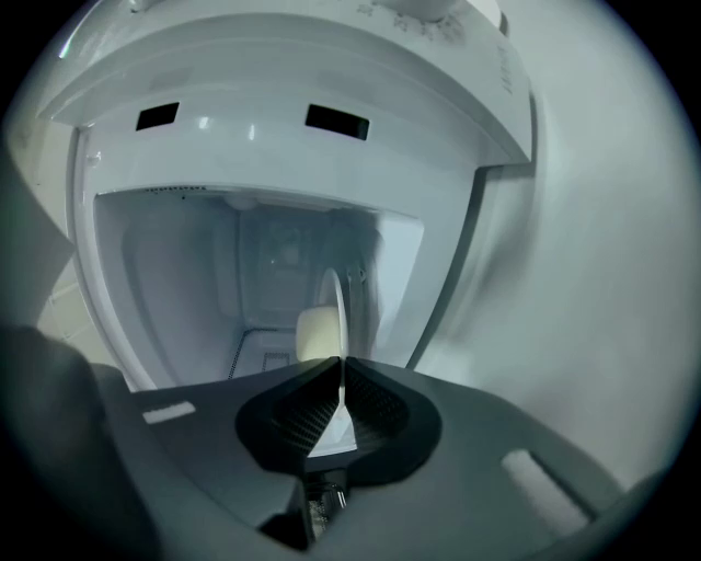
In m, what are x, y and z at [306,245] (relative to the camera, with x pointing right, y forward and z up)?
(-0.087, 0.323, 0.063)

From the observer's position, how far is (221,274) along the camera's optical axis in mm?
256

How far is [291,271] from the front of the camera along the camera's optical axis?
0.339 meters

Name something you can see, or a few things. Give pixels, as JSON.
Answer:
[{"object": "white plate", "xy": [332, 302]}]

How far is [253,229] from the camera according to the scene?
28.9 centimetres

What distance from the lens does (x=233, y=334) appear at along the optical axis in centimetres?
29.0

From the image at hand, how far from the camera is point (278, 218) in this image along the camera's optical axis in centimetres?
29.0

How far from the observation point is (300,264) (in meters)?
0.338

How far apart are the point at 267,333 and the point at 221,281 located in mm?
156

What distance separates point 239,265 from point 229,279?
3.7 centimetres

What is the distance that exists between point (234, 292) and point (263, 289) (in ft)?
0.196

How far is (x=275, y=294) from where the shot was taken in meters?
0.345

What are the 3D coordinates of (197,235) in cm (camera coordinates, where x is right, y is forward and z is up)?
(-20.6, 17.4, 5.7)

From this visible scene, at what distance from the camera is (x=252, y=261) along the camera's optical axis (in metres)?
0.309
